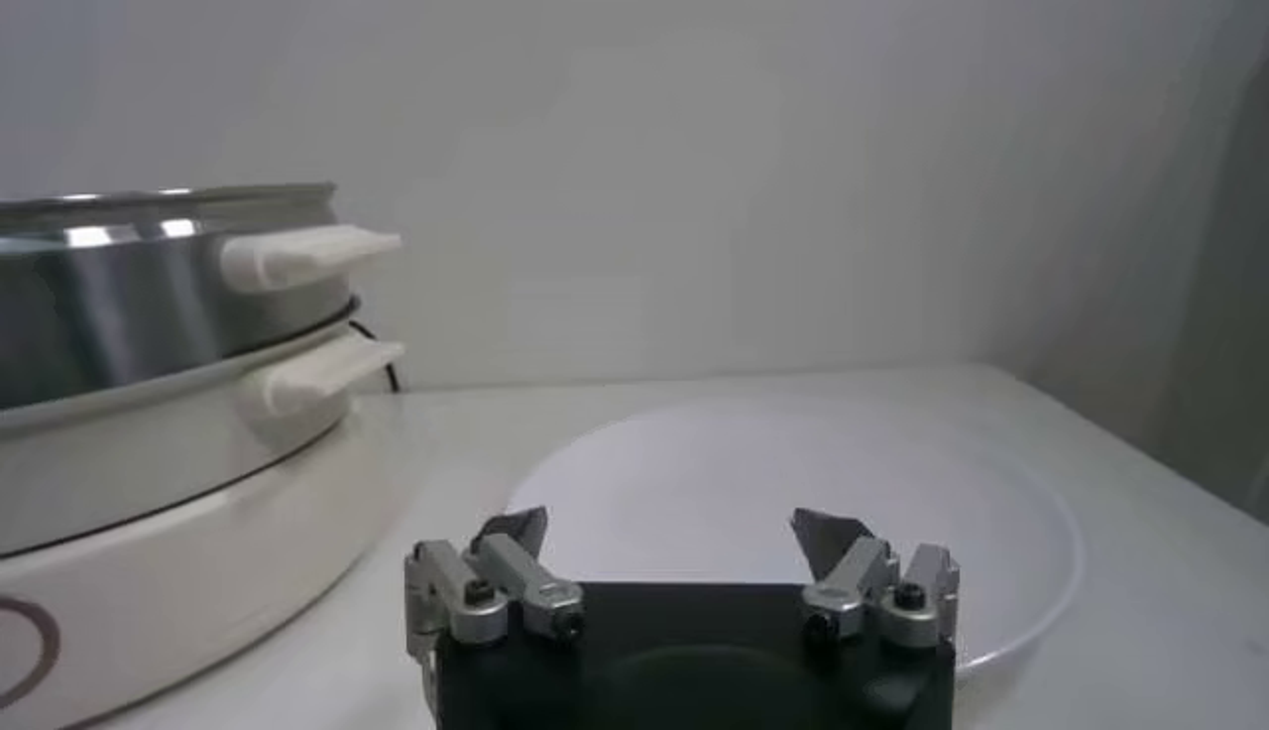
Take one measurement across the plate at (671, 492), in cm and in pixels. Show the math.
Real span ~ 30.1 cm
Edge pixels: (565, 447), (1080, 576)
Span in pixels = sqrt((1080 - 565)**2 + (576 - 447)**2) = 531 px
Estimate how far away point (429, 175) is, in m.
0.629
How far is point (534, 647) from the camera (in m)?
0.138
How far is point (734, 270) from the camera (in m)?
0.636
